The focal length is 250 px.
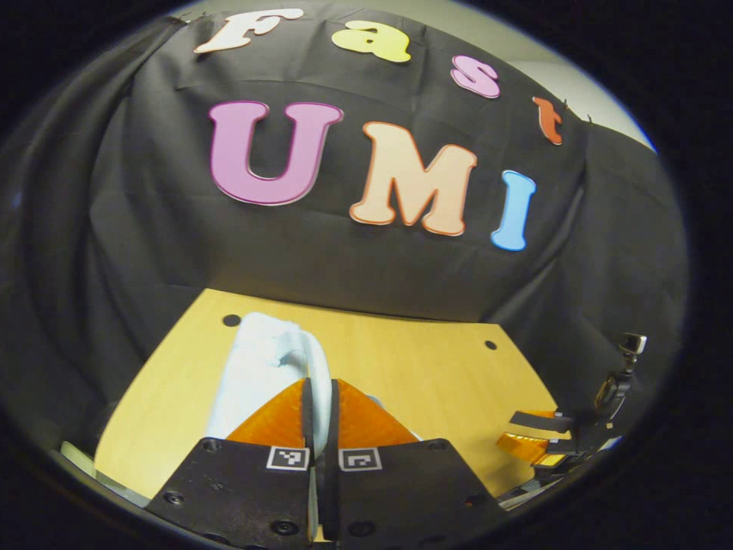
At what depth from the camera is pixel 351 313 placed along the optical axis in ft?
2.583

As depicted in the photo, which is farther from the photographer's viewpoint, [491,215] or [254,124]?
[491,215]

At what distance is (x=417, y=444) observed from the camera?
2.57 inches

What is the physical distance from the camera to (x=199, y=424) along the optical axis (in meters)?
0.294

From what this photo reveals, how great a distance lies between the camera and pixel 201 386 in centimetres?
37.3

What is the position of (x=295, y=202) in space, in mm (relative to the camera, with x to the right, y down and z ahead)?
(-157, -190, 521)

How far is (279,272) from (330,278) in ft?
0.454

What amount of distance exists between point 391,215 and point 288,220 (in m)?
0.250

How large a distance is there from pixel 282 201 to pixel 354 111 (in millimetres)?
290

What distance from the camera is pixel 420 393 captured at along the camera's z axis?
1.797 feet

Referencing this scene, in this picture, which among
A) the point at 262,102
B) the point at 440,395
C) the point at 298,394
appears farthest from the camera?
the point at 440,395

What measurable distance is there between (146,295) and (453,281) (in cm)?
97.6

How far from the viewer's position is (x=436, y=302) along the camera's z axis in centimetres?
78.7

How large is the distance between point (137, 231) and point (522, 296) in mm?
1309

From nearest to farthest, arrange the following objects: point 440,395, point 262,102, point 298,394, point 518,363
point 298,394
point 262,102
point 440,395
point 518,363

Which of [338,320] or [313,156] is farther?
[338,320]

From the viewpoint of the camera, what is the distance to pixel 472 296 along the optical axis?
2.619 ft

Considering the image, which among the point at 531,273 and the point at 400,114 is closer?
the point at 400,114

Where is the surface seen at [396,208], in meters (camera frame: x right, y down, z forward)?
(0.078, -0.183, 0.579)

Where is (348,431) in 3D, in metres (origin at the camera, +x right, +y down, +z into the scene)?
(-0.004, 0.072, 0.080)

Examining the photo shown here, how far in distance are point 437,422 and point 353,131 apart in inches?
30.47

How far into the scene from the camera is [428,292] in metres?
0.755

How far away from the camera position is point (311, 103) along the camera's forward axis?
1.282 ft
